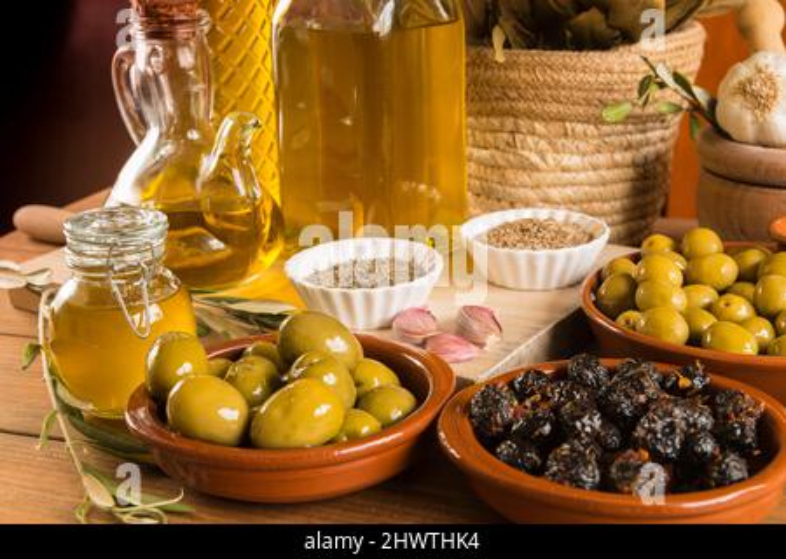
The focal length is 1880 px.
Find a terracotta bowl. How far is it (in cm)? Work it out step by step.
Location: (301, 462)
Opposite edges: (161, 469), (437, 413)
Size in the image = sqrt((437 - 161)^2 + (469 - 413)^2) = 282 px
Actual size ≈ 12.0 cm
Distance from the camera = focal length * actual size / size in the image = 1880 * 12.0 / 282 = 80.0 cm
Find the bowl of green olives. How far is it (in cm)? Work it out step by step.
Location: (287, 409)
Opposite edges: (126, 420), (444, 402)
Size in the image = sqrt((444 - 126)^2 + (420 - 402)^2) = 319 px
Actual size ≈ 13.7 cm
Distance from the camera = focal length * actual size / size in the image = 1880 * 13.7 / 319 = 80.7 cm
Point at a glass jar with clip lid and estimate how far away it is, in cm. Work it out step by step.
Location: (112, 306)
Opposite edges: (89, 413), (131, 208)
Size in the image = sqrt((131 - 89)^2 + (413 - 208)^2) = 209 px
Actual size ≈ 9.7 cm
Distance from the camera = focal length * actual size / size in the image = 1880 * 9.7 / 209 = 87.3 cm
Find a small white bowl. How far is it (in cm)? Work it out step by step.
Location: (364, 297)
Opposite edges: (292, 282), (439, 276)
Size in the image = sqrt((439 - 292)^2 + (282 - 276)^2) = 147 px
Actual size ≈ 7.7 cm
Distance from the camera = focal length * actual size / size in the image = 1880 * 7.7 / 147 = 98.5 cm
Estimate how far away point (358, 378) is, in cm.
84.8
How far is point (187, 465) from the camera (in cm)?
80.5
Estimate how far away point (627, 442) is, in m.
0.80
